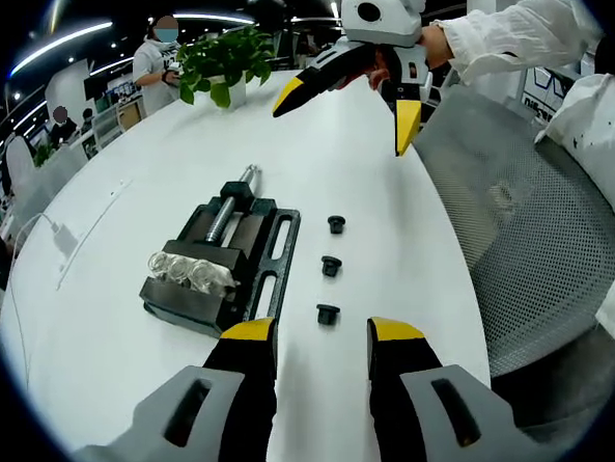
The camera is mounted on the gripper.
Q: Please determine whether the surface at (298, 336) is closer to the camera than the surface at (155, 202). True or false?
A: true
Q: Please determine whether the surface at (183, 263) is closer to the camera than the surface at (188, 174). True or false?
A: true
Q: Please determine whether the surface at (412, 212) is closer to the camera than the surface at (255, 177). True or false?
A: true
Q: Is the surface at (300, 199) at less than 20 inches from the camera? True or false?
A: true
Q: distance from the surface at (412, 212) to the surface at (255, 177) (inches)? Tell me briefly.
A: Roughly 8.9 inches in a straight line.
